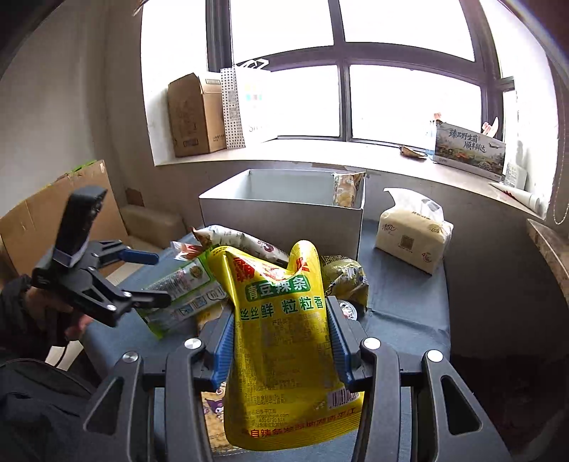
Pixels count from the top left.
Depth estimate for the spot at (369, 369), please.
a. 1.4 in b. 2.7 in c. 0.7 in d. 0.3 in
b
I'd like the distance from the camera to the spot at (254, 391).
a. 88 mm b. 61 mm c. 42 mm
a
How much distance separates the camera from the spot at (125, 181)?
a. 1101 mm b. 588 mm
a
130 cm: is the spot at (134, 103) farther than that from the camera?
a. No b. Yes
a
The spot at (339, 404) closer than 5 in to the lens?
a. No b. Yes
b
